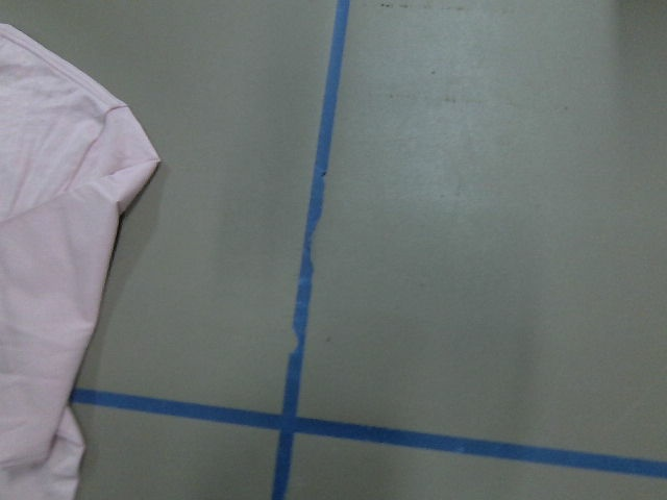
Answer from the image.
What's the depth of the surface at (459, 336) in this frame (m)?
0.324 m.
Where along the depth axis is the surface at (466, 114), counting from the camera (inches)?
14.2 in.
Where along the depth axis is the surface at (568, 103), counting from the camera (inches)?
14.0 in.
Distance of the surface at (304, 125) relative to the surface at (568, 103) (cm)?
19.6 cm.
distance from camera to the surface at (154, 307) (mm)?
345 mm.
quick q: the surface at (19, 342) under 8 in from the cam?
No.
